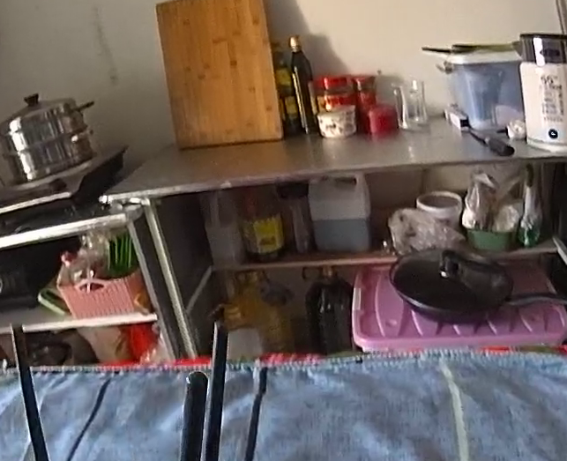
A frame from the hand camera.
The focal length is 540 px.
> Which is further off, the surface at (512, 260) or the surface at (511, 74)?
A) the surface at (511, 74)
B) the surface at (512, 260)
B
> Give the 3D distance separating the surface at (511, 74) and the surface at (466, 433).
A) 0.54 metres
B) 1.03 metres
B
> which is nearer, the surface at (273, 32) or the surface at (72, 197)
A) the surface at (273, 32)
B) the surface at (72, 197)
B
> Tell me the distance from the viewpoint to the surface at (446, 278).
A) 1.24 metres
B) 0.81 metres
A
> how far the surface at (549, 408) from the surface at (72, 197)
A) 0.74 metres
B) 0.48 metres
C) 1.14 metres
C
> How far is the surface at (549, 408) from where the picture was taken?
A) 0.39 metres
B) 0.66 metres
A
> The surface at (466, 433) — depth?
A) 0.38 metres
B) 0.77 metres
A
